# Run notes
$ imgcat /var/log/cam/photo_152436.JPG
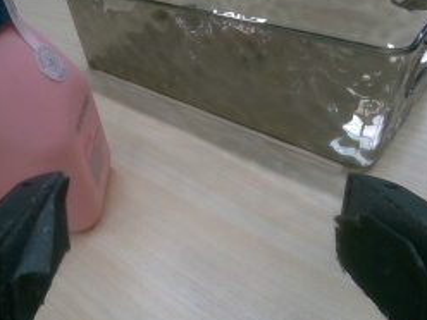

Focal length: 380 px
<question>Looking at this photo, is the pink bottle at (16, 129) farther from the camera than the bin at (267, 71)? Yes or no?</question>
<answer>no</answer>
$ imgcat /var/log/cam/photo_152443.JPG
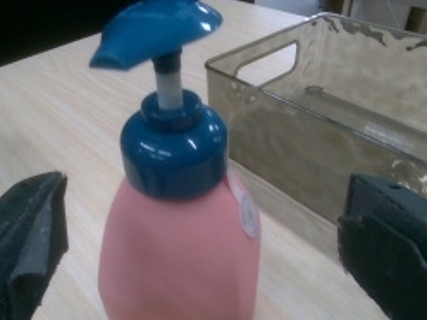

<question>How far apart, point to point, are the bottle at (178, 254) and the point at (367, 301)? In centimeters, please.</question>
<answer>14.0</answer>
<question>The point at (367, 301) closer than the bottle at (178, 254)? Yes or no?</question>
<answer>no</answer>
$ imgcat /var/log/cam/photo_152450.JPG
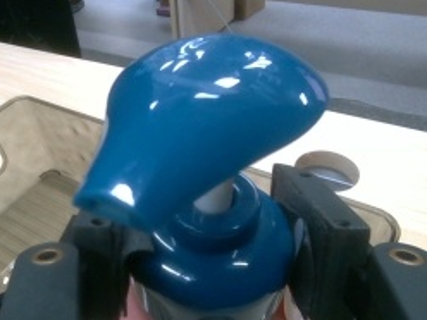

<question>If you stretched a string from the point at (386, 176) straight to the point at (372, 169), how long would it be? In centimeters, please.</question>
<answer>1.1</answer>
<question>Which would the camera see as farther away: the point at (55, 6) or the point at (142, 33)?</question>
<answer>point at (142, 33)</answer>
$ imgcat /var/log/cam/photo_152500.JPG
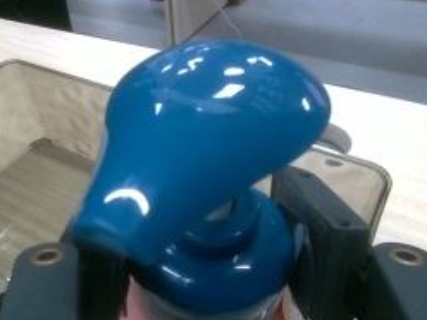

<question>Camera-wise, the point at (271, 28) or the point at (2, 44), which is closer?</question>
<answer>point at (2, 44)</answer>
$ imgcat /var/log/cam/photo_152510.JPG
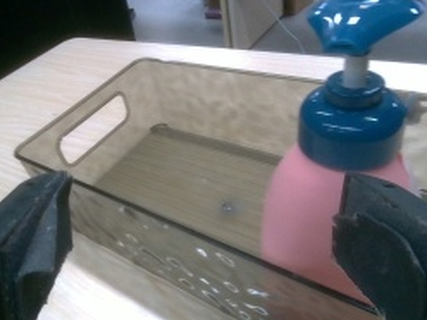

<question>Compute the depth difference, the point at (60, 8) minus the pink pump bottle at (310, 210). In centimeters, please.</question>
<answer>109.3</answer>
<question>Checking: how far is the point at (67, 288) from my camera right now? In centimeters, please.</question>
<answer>25.5</answer>
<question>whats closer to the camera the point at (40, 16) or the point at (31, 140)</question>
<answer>point at (31, 140)</answer>
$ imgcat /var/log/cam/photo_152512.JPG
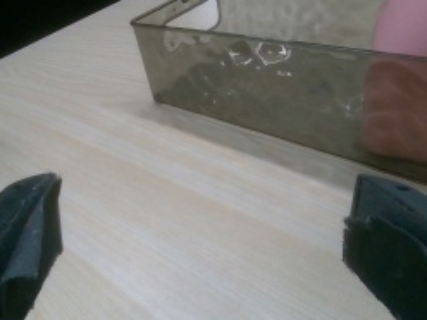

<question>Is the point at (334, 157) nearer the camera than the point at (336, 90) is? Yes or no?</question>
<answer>no</answer>
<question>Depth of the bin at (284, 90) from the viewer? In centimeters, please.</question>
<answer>24.8</answer>
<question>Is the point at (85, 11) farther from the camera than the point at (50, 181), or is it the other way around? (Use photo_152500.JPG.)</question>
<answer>point at (85, 11)</answer>
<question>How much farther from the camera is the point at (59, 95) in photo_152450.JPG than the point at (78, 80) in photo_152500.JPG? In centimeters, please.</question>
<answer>17.2</answer>
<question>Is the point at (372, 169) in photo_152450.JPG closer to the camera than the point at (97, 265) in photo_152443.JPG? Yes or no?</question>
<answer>no</answer>
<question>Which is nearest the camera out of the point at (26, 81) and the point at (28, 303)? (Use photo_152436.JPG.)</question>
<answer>point at (28, 303)</answer>
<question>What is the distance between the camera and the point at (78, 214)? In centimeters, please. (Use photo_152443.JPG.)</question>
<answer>27.2</answer>
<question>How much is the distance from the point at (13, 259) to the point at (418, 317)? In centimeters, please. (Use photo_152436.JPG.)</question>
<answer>7.7</answer>
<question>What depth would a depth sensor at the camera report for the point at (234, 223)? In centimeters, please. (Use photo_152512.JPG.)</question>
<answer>22.7</answer>
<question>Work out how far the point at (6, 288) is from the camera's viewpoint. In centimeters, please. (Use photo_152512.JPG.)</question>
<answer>6.3</answer>
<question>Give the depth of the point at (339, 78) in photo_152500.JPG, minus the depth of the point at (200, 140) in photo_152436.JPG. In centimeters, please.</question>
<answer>130.1</answer>
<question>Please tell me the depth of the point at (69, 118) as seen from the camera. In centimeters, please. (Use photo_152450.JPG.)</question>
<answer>25.6</answer>
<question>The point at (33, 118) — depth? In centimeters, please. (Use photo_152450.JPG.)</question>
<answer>27.6</answer>
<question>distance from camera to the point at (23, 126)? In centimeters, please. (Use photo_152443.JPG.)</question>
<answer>36.6</answer>
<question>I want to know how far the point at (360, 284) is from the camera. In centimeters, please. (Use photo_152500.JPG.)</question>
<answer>7.1</answer>
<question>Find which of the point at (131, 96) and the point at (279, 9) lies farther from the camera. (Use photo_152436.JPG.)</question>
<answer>point at (279, 9)</answer>
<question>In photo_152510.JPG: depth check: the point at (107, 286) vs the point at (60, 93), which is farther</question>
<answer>point at (60, 93)</answer>
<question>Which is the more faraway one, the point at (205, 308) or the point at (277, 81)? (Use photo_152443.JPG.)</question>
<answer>point at (277, 81)</answer>
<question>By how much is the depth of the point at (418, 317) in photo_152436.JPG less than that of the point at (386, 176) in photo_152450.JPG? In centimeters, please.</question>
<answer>23.4</answer>
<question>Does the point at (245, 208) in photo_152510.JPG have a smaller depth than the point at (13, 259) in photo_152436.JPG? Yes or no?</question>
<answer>no</answer>
